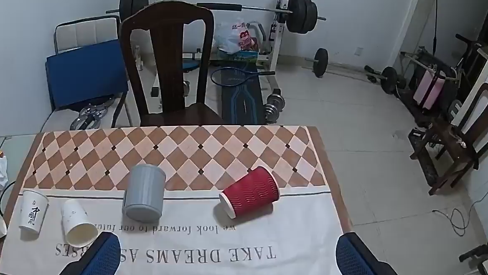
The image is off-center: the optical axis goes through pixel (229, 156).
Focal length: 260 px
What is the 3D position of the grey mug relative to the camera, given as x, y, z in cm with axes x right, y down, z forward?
[-16.4, 6.3, 49.0]

